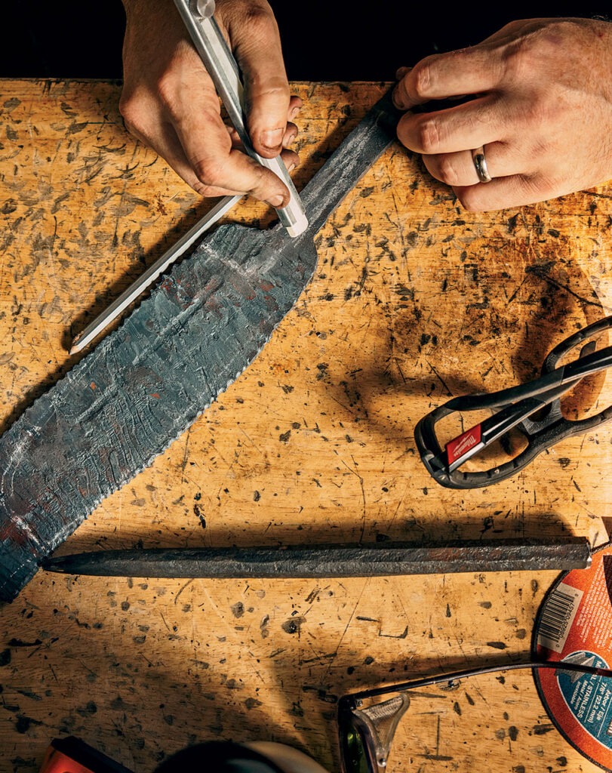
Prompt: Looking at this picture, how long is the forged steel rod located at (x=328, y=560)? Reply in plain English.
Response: 11.4 inches, roughly.

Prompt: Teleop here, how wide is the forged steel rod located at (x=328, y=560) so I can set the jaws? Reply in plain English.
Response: Close to 0.7 inches.

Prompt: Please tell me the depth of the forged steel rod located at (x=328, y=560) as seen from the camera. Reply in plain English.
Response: It's 16.0 inches away.

